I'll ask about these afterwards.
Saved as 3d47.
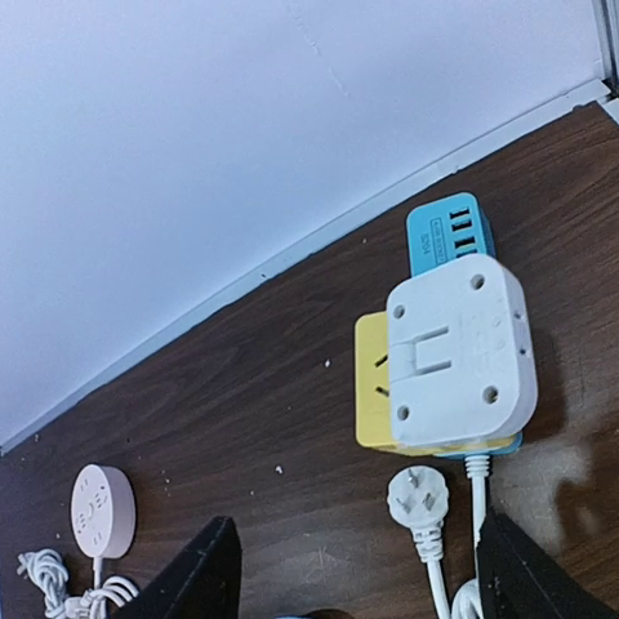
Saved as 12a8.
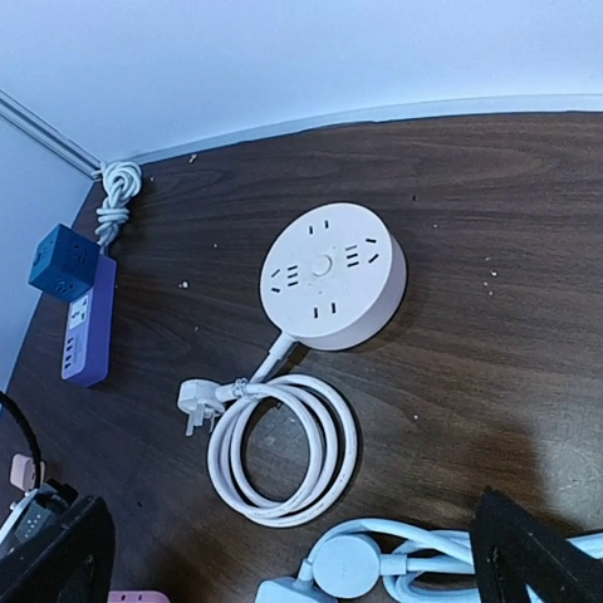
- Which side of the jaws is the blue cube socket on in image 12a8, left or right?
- left
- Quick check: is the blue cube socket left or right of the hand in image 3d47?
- right
